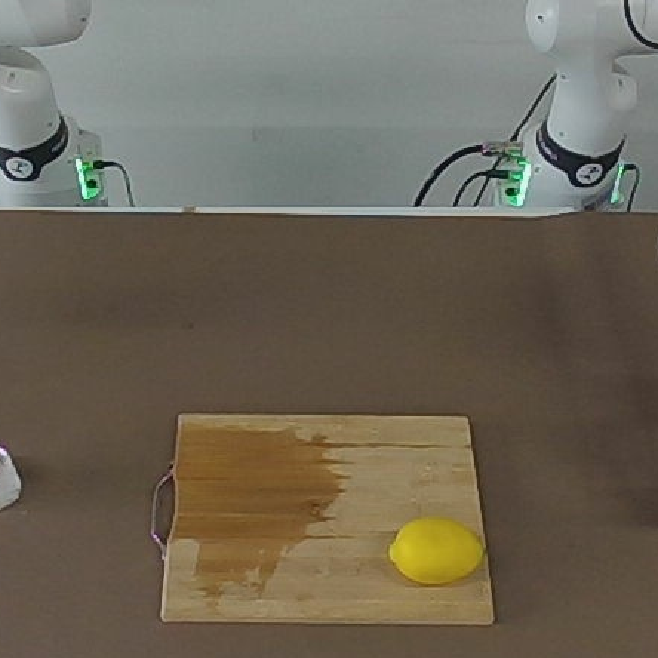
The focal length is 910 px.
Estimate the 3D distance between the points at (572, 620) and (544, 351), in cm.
34.4
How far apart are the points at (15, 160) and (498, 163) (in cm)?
74.1
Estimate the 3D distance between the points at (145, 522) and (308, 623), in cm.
20.4
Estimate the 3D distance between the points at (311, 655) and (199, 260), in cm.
54.8
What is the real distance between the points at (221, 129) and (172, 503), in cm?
115.5
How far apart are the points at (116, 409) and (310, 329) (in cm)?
25.9
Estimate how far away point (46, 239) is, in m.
1.216
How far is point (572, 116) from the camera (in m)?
1.258
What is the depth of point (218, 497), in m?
0.967
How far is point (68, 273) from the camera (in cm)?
117.8
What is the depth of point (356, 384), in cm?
107.9
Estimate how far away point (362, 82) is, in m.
1.829
